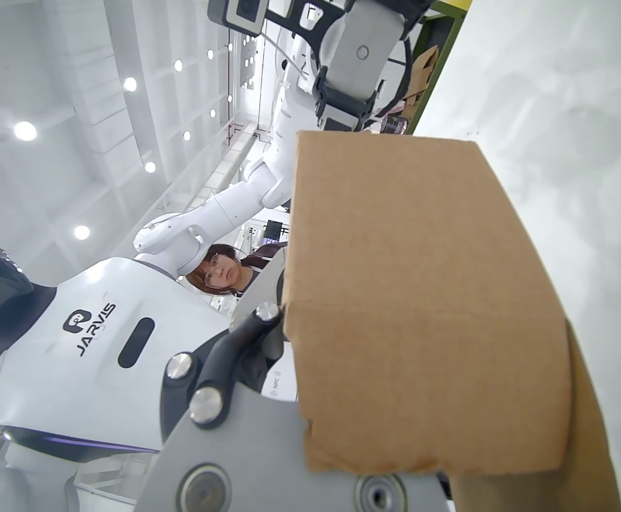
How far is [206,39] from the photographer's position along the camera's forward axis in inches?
199.90

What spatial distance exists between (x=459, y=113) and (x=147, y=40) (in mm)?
5762

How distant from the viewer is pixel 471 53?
1.162 ft

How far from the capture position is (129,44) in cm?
368.7

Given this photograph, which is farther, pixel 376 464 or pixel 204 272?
pixel 204 272

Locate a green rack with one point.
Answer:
(442, 53)

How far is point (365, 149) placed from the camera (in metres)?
0.093

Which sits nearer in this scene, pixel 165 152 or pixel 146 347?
pixel 146 347

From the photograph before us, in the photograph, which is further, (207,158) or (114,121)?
(207,158)

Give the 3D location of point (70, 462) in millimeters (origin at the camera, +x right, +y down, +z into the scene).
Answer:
(-309, 292, 268)

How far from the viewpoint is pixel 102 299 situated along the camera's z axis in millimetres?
315

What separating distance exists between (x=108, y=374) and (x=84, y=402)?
3.9 cm

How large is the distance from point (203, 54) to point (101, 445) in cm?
707.8

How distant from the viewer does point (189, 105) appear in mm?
5314

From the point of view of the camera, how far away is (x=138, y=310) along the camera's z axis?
33.2 cm

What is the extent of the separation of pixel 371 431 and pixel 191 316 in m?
0.397

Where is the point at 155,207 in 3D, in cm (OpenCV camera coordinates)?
(-319.6, -86.1, 504.9)

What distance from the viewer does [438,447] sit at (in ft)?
0.155
